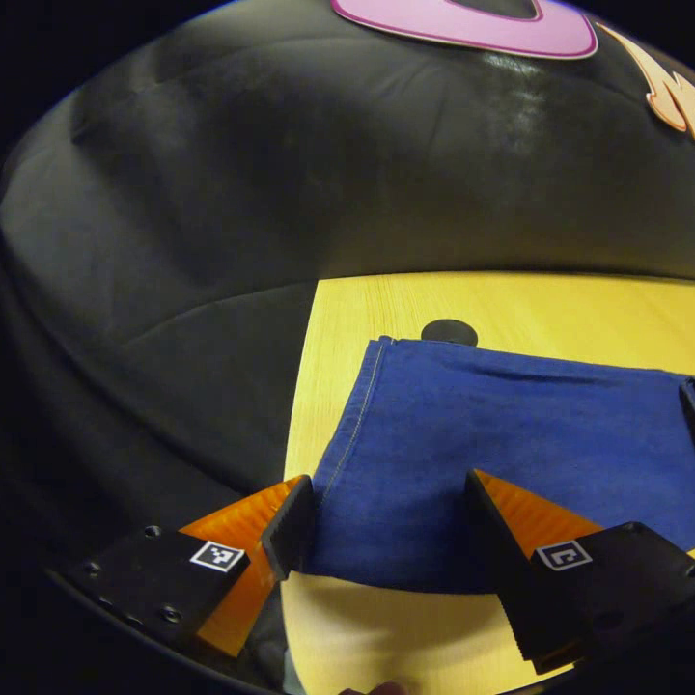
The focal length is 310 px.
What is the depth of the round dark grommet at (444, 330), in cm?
31.0
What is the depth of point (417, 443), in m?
0.203
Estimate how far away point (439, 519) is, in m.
0.158
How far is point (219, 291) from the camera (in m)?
0.375
